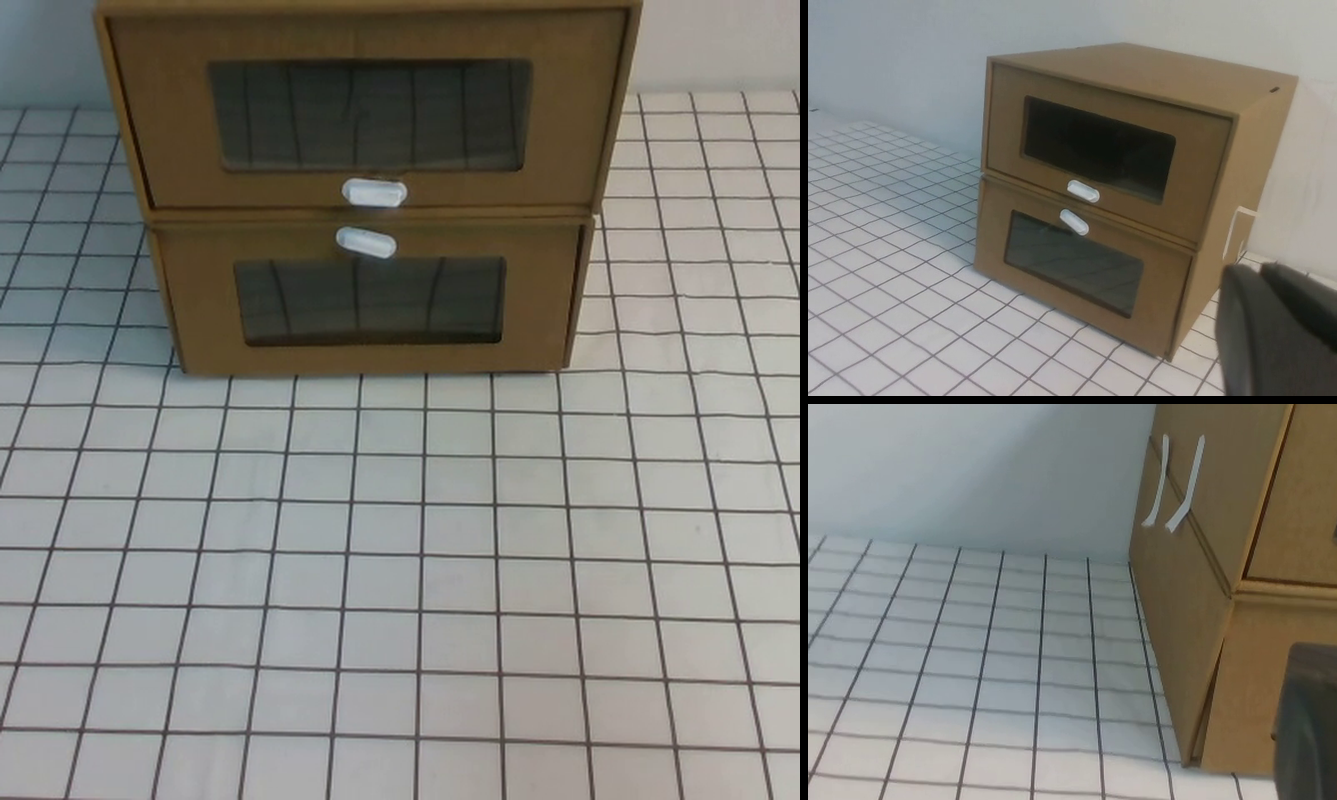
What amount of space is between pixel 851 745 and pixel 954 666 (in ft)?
0.38

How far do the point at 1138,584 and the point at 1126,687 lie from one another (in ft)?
0.53

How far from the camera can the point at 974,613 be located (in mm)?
654

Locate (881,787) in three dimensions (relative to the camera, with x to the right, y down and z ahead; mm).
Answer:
(-123, 119, 454)

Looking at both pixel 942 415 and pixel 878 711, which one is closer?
pixel 878 711

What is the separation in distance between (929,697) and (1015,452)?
11.87 inches

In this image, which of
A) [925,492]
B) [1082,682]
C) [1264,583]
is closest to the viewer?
[1264,583]

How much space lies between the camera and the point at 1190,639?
0.51 m

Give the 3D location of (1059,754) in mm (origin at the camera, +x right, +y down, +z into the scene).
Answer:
(-10, 109, 498)

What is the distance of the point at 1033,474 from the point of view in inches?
29.04

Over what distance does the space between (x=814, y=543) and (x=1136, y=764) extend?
44.3 cm

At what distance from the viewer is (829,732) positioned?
49.3cm

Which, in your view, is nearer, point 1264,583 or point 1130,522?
point 1264,583

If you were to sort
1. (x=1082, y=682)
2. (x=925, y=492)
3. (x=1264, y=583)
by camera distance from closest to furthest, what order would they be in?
(x=1264, y=583)
(x=1082, y=682)
(x=925, y=492)

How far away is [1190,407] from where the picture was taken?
0.57 metres

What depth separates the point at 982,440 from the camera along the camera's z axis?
2.354 ft

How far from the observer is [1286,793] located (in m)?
0.11

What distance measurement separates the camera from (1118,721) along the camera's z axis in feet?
1.76

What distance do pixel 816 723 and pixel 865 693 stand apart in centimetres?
4.5

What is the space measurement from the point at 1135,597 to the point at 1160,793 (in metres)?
0.27

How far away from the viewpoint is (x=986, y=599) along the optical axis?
0.68 m

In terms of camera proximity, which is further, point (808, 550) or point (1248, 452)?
point (808, 550)

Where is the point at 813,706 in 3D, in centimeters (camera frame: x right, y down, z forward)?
(-18.9, 7.6, 51.5)
